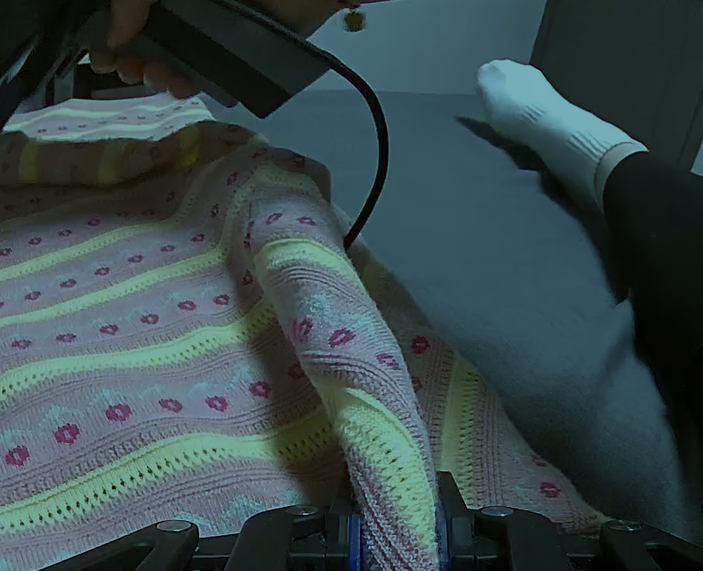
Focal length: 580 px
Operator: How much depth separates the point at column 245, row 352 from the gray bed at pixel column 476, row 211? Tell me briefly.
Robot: Roughly 21.1 cm farther from the camera.
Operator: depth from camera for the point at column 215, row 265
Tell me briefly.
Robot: Around 24.2 cm.
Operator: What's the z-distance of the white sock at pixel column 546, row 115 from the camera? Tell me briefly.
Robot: Estimated at 53.0 cm.
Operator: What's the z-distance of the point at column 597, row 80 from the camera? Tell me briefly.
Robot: Close to 229.6 cm.
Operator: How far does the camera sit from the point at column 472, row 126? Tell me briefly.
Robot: Roughly 59.9 cm.
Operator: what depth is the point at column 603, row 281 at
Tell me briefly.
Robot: About 36.9 cm from the camera.
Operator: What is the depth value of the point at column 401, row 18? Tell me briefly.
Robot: That's 196.8 cm.
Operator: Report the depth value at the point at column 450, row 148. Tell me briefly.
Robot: It's roughly 51.4 cm from the lens.
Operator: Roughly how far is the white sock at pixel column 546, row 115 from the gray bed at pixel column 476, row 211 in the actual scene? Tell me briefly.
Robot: About 19.2 cm apart.
